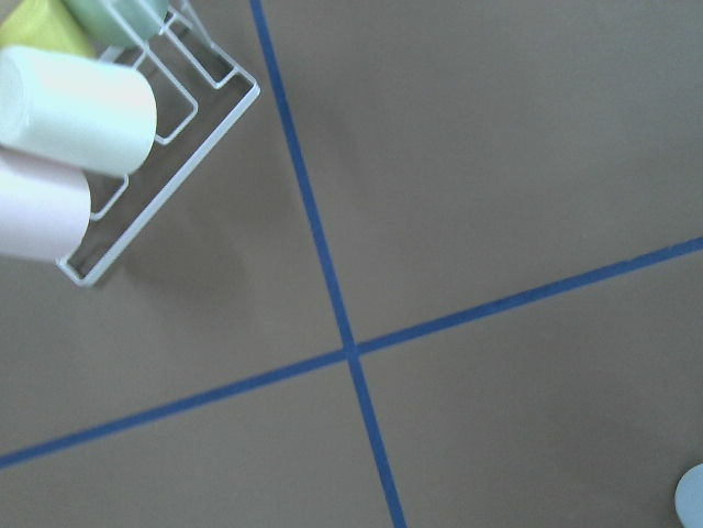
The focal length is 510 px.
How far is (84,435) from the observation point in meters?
0.427

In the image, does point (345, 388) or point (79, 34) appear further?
point (345, 388)

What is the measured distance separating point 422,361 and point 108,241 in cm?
28.8

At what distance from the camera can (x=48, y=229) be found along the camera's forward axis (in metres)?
0.343

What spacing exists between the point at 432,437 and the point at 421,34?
34.1cm

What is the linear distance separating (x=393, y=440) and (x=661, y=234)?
270 mm

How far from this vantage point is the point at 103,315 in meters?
0.439

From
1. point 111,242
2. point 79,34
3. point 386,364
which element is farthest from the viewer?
point 111,242

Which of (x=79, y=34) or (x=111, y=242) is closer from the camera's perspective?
(x=79, y=34)

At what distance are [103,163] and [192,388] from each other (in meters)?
0.191

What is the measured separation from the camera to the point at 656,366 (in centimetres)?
39.5

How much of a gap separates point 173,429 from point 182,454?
0.022 m

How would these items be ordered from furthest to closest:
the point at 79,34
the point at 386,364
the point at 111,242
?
the point at 111,242 > the point at 386,364 > the point at 79,34

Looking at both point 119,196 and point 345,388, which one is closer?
point 345,388

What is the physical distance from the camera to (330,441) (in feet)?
1.343

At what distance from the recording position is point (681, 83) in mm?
423

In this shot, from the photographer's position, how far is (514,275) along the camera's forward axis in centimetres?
41.4

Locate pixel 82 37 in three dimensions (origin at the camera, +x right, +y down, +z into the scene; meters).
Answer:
(-0.178, -0.152, 0.337)

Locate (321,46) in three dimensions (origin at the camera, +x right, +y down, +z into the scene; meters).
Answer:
(-0.027, -0.196, 0.454)

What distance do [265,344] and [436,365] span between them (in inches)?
5.56

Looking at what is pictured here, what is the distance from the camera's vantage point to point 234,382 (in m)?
0.422

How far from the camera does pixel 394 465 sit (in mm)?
403

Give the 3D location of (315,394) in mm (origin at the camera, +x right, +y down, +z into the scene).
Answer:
(-29, 103, 415)
